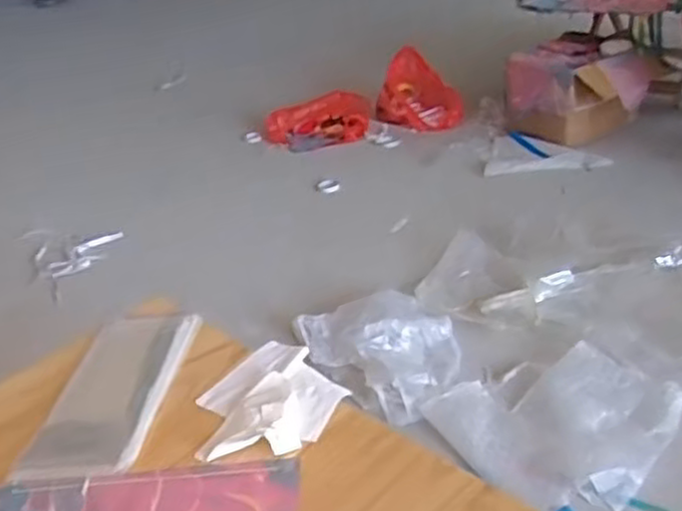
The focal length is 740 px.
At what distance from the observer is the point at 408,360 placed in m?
1.751

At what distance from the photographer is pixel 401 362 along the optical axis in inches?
65.45

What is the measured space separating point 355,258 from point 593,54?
1090mm

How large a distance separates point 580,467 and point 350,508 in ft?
2.471

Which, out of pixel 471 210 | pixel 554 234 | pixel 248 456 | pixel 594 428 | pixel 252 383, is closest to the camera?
pixel 248 456

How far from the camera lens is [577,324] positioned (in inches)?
72.30

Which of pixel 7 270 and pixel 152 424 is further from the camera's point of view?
pixel 7 270

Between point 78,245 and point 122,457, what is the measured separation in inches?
66.73

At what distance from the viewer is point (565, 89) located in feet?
7.766

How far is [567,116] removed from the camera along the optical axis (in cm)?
243.4

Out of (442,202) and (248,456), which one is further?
(442,202)

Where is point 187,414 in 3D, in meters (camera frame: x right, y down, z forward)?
(-0.197, 0.204, 0.960)

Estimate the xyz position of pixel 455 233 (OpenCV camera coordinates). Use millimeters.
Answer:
(327, -65, 2150)

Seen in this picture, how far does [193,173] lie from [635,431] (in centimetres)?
189.3

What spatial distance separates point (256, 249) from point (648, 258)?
3.778ft

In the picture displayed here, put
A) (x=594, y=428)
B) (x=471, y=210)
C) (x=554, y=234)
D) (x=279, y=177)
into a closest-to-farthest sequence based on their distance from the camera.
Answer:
1. (x=594, y=428)
2. (x=554, y=234)
3. (x=471, y=210)
4. (x=279, y=177)

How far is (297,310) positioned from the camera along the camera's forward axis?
2.063m

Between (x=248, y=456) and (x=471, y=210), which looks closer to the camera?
(x=248, y=456)

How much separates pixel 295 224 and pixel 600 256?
0.993 meters

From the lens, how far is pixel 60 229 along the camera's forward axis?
2.546 meters

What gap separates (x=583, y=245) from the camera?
1943 mm

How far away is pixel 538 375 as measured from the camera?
1671 millimetres

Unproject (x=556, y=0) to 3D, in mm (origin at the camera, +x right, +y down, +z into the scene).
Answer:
(716, -848, 2451)
